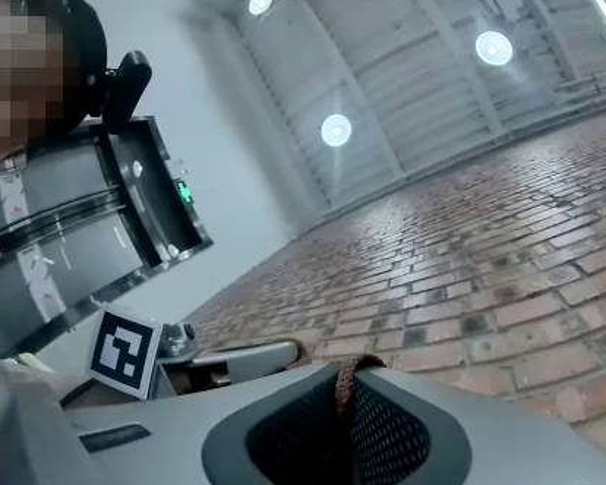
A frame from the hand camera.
Input: Tell me the distance from the camera to the point at 333,97. (Unit: m) Leave out the unit.
Output: 3.72
Input: How far from the camera would you say the point at 331,79 is? (Unit: m) Leave out the unit.
Output: 3.61
Input: Guess how far the point at 274,82 is from the lens. (Unit: m) Leave out the unit.
Output: 4.14
Input: depth check: the point at 429,403 beyond the point at 280,241?
Output: No.
Input: the point at 308,166 further than 7 m from cam
Output: No.
